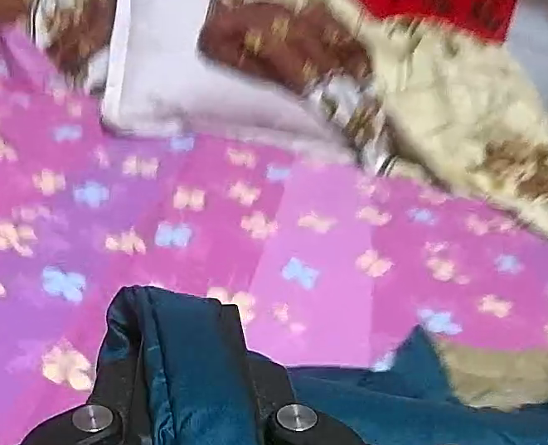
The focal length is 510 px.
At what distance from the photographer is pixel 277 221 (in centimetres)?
56.9

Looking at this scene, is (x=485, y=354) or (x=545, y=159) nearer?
(x=485, y=354)

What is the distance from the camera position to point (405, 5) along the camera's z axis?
108.6 centimetres

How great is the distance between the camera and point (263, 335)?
1.360ft

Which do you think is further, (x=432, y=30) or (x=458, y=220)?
(x=432, y=30)

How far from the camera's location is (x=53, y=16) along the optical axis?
80.7 cm

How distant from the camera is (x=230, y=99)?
2.348 feet

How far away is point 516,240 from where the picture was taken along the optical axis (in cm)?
68.9

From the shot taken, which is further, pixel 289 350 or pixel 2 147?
pixel 2 147

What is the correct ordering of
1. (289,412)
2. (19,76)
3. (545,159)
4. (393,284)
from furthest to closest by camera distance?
(545,159)
(19,76)
(393,284)
(289,412)

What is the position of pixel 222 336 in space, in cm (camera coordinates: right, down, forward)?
(-1.1, 2.4, 10.7)

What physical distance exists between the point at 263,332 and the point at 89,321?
140 mm

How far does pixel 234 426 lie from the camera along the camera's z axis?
0.085 metres

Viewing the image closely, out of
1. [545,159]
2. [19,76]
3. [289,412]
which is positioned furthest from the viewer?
[545,159]

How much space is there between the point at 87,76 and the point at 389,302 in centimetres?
60.7

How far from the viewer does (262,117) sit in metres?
0.742

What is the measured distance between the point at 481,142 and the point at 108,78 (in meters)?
0.715

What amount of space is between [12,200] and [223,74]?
35.6 centimetres

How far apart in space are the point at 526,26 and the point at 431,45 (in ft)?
1.047

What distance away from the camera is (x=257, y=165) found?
678 millimetres

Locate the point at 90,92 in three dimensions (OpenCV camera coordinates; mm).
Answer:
(-289, -209, 763)

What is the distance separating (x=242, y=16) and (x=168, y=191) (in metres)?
0.293

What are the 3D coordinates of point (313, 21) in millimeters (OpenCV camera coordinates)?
(69, -309, 756)
